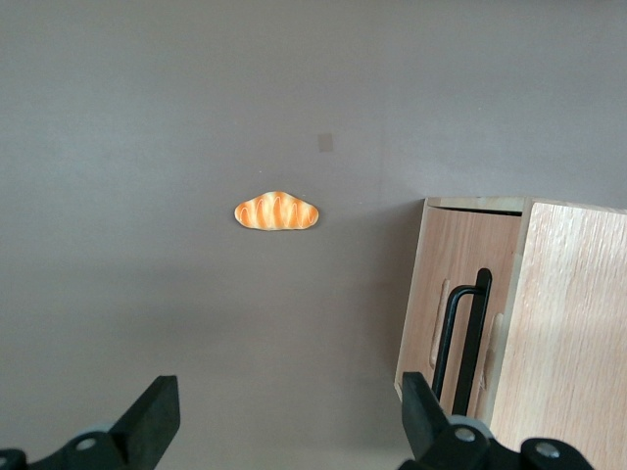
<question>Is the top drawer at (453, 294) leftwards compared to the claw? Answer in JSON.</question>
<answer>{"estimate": false}</answer>
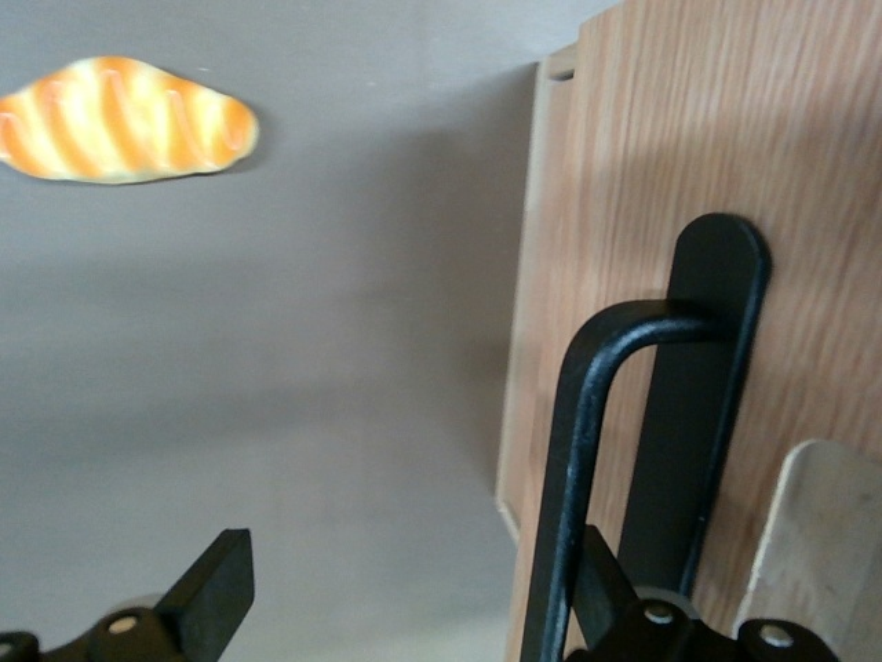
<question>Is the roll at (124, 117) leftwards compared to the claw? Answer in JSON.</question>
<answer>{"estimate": true}</answer>
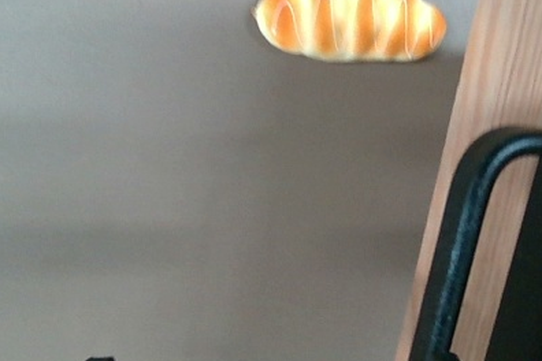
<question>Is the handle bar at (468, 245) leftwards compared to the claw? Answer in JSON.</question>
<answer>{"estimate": false}</answer>
